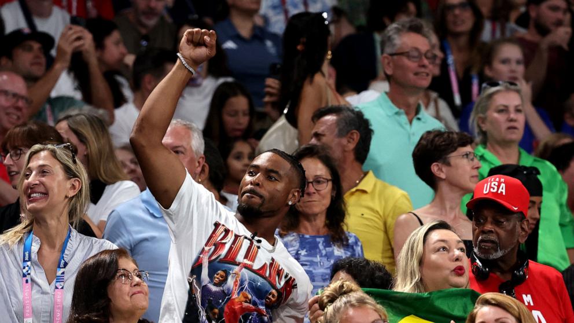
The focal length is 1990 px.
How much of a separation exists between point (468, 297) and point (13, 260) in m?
2.26

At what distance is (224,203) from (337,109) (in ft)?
3.29

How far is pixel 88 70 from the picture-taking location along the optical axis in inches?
648

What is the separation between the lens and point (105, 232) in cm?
1136

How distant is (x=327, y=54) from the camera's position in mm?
14516

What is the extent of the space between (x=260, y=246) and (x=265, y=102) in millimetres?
6808

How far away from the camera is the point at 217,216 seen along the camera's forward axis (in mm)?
9305

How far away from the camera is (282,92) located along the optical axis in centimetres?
1455

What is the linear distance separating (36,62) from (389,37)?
3.00m

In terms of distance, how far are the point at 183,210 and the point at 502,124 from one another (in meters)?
5.65

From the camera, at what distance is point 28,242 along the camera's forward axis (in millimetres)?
9844

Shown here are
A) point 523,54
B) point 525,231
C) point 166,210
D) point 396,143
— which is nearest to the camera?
point 166,210

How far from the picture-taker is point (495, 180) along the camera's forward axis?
1087 centimetres

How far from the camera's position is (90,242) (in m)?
10.1

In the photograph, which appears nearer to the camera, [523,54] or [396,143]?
[396,143]

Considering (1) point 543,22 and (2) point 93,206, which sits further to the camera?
(1) point 543,22

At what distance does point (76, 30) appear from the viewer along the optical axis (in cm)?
1600

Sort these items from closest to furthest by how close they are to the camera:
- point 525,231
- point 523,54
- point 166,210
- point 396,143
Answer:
point 166,210 → point 525,231 → point 396,143 → point 523,54

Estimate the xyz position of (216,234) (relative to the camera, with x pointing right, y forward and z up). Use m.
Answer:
(-0.32, 9.19, -0.34)

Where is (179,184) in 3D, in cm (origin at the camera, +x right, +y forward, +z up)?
(-48, 895, -10)

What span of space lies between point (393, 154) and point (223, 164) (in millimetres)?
1536

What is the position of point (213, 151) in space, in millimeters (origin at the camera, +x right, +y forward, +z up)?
(-480, 13039, 66)

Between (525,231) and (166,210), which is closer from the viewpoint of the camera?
(166,210)
